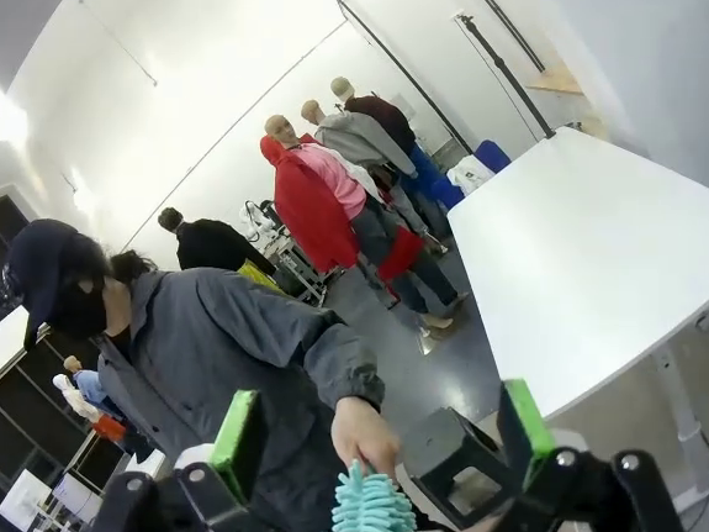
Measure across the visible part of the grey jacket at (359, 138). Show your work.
Real size ~ 78.8 cm
Opposite edges: (326, 117), (413, 173)
Size in the image = sqrt((413 - 326)**2 + (173 - 117)**2) = 103 px
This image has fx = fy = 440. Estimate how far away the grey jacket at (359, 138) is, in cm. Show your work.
Depth = focal length * real size / size in the image = 440 * 78.8 / 103 = 336.6 cm
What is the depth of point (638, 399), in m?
1.353
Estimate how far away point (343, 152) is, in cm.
330.1
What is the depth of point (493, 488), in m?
1.439
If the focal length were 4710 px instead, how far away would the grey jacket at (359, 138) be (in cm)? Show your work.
Depth = focal length * real size / size in the image = 4710 * 78.8 / 103 = 3603.4 cm
